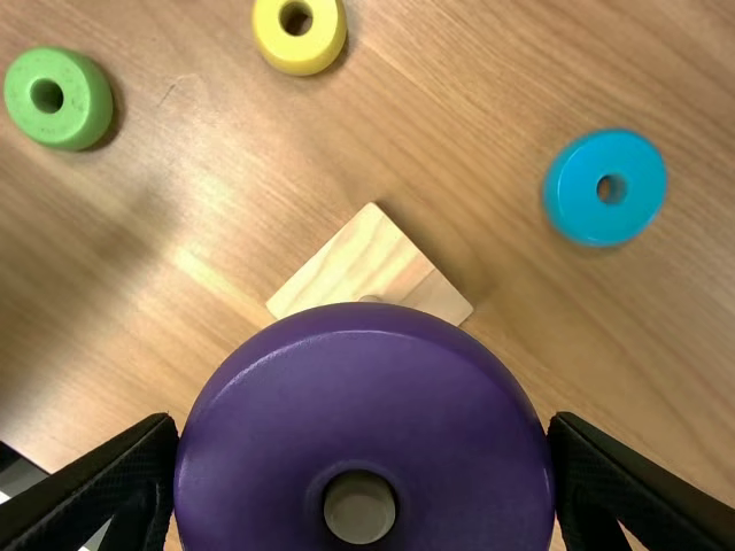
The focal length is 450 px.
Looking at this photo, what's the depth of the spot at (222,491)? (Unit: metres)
0.082

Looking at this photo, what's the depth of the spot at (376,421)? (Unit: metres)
0.080

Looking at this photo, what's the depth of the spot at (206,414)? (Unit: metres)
0.081

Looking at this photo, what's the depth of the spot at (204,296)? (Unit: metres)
0.270

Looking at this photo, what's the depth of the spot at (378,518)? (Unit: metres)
0.081

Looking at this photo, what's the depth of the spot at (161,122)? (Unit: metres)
0.252

